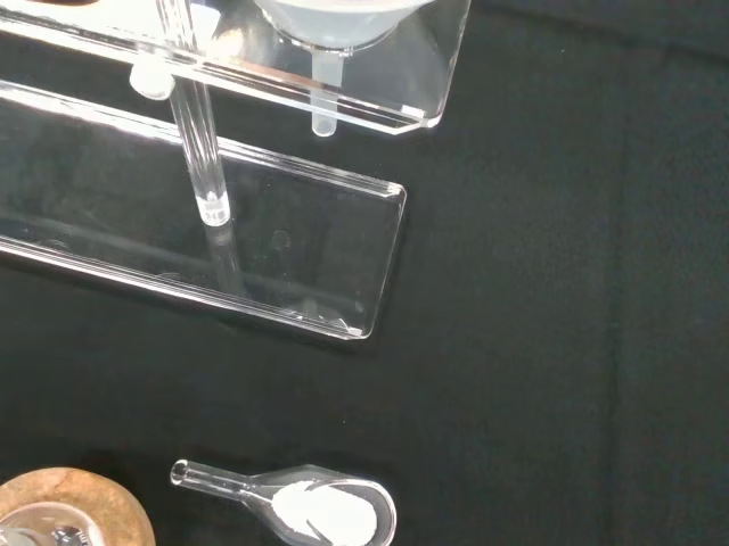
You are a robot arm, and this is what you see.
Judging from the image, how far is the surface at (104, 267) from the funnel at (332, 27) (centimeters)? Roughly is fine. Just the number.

23

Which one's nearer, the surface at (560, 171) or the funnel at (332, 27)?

funnel at (332, 27)

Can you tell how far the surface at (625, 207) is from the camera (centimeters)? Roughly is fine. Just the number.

41

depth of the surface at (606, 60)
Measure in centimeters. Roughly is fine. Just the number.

45

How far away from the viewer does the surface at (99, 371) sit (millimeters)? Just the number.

344

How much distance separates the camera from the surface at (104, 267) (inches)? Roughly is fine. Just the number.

14

